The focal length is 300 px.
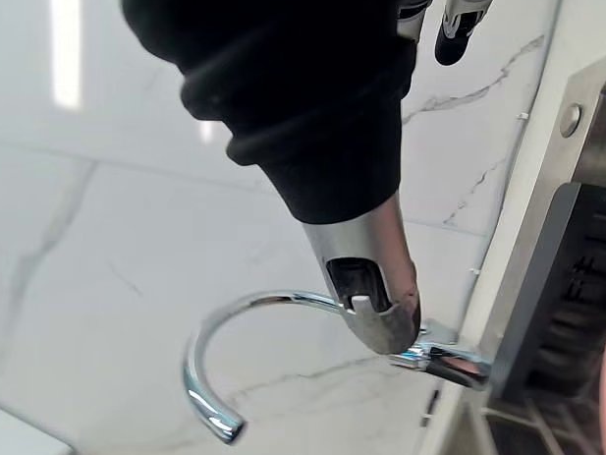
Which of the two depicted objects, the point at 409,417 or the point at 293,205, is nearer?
the point at 293,205

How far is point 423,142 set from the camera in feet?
1.48

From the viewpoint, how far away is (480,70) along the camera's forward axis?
0.44 meters

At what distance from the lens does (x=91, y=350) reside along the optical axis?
1.762ft

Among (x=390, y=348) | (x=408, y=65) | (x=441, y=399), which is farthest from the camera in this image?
(x=441, y=399)

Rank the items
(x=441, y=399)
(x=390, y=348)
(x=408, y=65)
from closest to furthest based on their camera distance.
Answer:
1. (x=408, y=65)
2. (x=390, y=348)
3. (x=441, y=399)

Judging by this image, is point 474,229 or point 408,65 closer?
point 408,65

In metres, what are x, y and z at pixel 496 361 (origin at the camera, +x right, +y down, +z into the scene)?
(0.178, 0.123, 0.277)

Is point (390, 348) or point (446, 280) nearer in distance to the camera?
point (390, 348)

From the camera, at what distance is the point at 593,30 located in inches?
12.40

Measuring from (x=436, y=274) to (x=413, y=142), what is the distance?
0.20 metres

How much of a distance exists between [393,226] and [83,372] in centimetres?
70.1

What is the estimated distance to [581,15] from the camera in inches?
13.92

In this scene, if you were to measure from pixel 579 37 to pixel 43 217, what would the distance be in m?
0.84

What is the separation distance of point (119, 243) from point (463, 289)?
56.3cm

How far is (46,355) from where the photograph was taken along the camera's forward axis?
55.5 centimetres

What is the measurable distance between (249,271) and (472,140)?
0.39 metres

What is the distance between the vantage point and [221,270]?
0.49 metres

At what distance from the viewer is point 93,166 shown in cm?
51.6

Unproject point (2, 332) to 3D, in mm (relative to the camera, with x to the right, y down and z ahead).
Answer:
(-610, 213, 571)

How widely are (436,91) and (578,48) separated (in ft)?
0.51

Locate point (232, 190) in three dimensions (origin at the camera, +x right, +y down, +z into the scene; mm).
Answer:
(-115, -60, 484)

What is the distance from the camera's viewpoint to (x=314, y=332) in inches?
18.33
